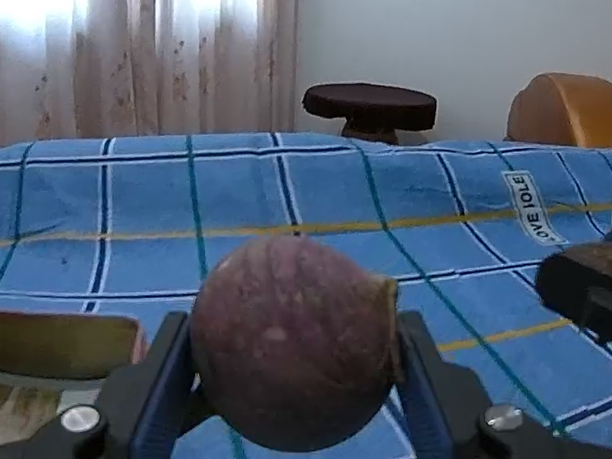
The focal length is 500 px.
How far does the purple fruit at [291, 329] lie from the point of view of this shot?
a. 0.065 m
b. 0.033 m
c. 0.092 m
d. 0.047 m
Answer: c.
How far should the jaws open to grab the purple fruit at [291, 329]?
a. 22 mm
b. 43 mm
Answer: b.
